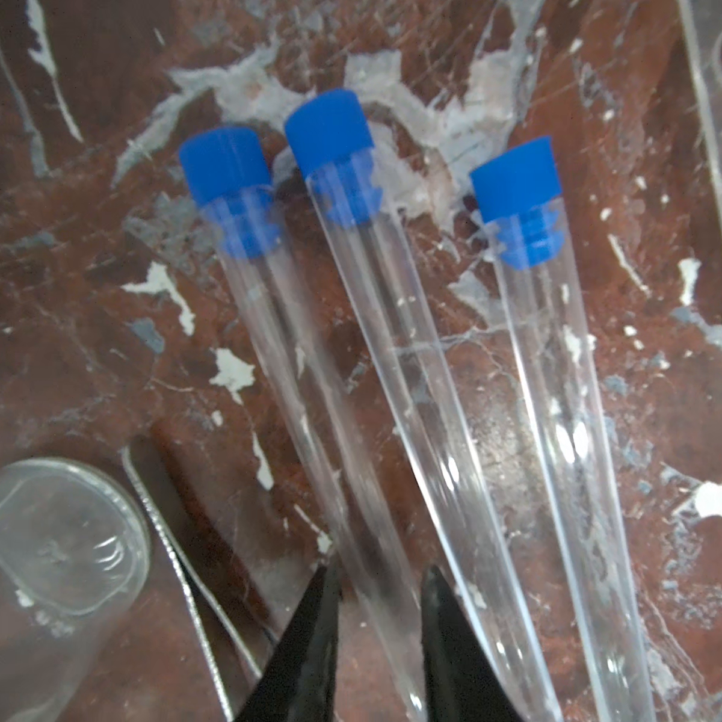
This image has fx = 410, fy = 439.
From the camera's perspective, is 'to the left of the blue-capped tube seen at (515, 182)' a wrong description of where the blue cap seen at (327, 129) is?
A: no
B: yes
A

If every pixel's x is replaced by image width minus x, does the blue-capped tube then sit to the right or left of the blue cap seen at (327, 129)?
A: right
B: left
B

